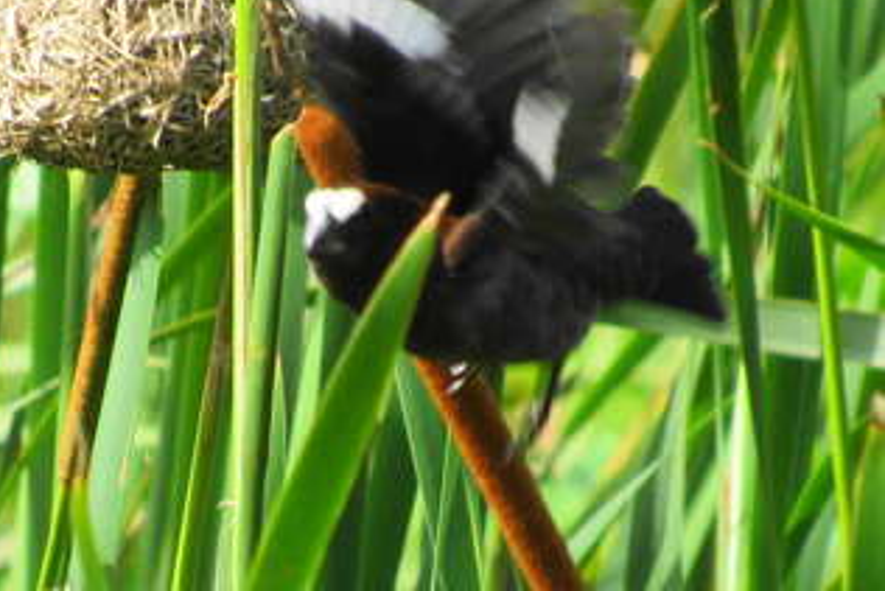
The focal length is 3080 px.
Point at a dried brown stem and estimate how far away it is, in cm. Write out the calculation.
Location: (102, 326)
Edge pixels: (68, 483), (133, 175)
Size in pixels = √((133 - 68)² + (483 - 175)²) = 315 px
True size ≈ 12.0 cm
Depth = focal length × true size / size in pixels = 3080 × 12.0 / 315 = 117.3 cm
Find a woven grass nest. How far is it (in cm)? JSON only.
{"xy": [127, 23], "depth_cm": 119.7}
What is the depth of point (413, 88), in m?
1.23
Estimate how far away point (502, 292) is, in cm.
122.7
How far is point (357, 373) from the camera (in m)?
0.95
